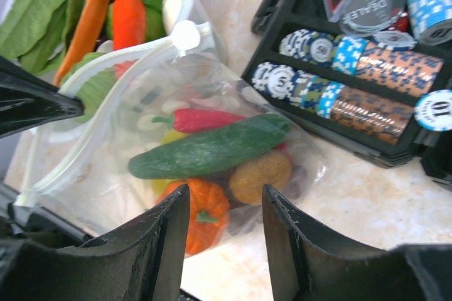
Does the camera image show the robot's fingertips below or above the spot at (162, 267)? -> above
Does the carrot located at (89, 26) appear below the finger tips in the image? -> no
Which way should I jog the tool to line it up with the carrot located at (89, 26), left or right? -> left
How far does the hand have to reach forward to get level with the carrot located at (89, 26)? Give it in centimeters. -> 31.0 cm
